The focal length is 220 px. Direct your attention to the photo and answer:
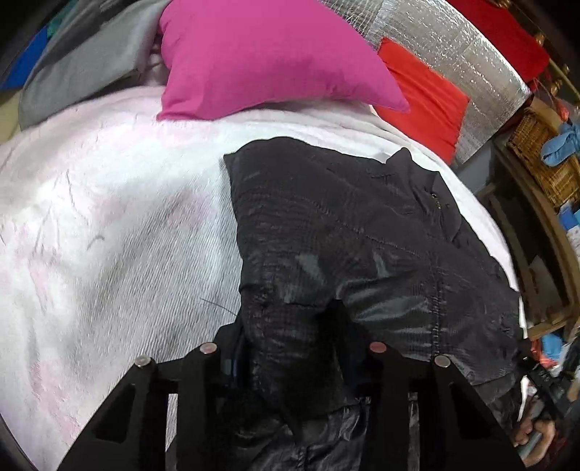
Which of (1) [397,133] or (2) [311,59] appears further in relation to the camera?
(1) [397,133]

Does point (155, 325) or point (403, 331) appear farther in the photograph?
point (403, 331)

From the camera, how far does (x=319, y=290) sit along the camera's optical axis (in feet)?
0.40

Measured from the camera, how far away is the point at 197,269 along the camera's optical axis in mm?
137

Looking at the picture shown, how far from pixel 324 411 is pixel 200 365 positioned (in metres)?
0.07

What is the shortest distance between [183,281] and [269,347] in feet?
0.23

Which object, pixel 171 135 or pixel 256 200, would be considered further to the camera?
pixel 171 135

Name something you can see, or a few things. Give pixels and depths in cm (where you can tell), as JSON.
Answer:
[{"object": "silver foil board", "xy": [453, 47]}, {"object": "red pillow", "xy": [424, 98], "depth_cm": 49.9}, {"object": "large black quilted jacket", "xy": [348, 236], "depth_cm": 15.4}, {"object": "white bedspread", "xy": [109, 225], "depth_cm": 12.2}, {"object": "pink pillow", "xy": [265, 54]}, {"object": "wicker basket", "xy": [535, 150]}]

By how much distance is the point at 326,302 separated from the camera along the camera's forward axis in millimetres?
120

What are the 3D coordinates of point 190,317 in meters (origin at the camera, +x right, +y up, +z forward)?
(-0.060, -0.041, 0.121)

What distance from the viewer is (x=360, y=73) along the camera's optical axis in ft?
0.78

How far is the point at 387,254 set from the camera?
0.522 feet

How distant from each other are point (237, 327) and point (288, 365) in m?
0.03

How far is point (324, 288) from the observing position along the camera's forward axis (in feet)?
0.41

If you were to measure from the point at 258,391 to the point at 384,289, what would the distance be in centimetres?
10.5

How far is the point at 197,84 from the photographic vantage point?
17.7 cm

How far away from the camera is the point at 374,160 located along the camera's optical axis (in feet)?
0.85

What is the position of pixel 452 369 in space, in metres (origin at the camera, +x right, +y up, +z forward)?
(0.060, -0.045, 0.057)
